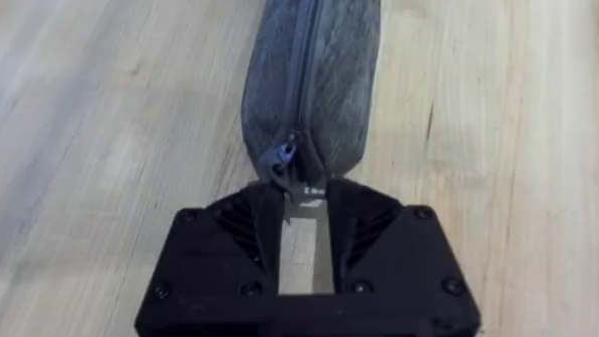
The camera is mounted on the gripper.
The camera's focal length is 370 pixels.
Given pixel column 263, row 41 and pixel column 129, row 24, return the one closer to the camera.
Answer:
pixel column 263, row 41
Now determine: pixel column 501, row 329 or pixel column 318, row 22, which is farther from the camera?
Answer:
pixel column 501, row 329
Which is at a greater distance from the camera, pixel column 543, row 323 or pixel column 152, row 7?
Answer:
pixel column 152, row 7
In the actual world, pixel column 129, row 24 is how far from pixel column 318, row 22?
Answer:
161 mm
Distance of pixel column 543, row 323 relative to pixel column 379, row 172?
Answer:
139 mm
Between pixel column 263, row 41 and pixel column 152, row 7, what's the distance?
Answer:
112 mm
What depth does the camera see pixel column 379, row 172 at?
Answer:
251 mm
